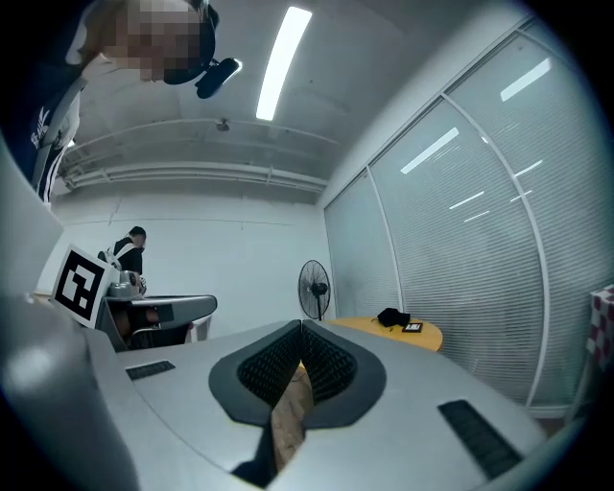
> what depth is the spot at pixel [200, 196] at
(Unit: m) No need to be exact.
Around 1.64 meters
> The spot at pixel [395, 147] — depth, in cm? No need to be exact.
Around 95 centimeters
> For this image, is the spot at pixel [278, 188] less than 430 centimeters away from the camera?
Yes
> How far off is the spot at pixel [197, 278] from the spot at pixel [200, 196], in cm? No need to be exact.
Around 111 centimeters
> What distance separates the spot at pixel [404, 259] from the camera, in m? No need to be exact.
Around 0.99 meters
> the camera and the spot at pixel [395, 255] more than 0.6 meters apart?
Yes
